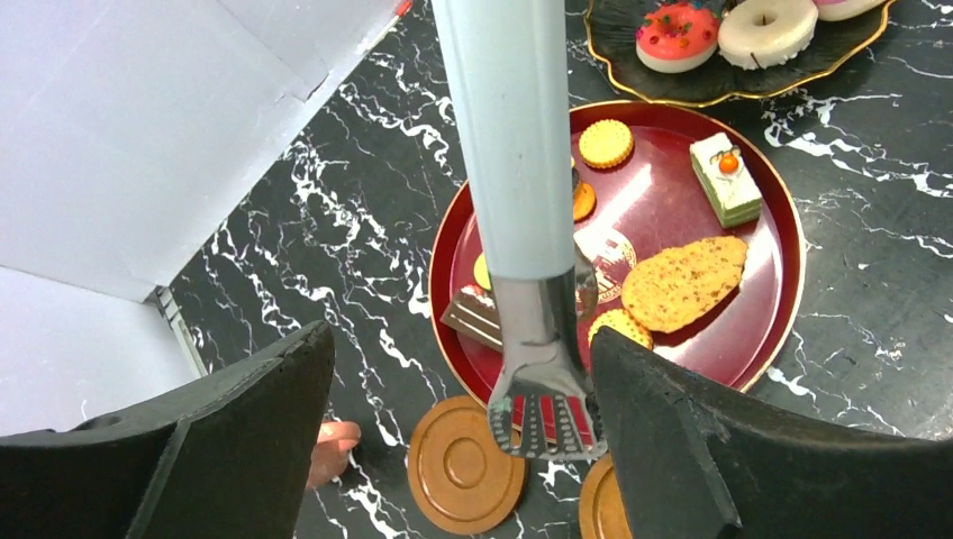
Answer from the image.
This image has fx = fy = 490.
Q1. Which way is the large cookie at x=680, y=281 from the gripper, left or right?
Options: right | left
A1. right

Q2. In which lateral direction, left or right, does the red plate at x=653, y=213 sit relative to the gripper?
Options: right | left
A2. right

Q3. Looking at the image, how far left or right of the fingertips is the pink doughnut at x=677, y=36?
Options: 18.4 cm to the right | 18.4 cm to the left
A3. 18.4 cm to the right

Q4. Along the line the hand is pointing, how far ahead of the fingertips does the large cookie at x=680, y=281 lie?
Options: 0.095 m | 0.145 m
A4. 0.145 m

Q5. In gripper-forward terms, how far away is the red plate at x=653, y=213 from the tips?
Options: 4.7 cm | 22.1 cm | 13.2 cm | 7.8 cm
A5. 22.1 cm

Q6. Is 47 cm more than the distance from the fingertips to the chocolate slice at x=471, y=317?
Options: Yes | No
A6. Yes

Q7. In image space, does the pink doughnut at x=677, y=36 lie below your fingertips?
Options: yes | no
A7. no

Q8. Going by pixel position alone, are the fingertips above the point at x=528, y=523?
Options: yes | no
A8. yes

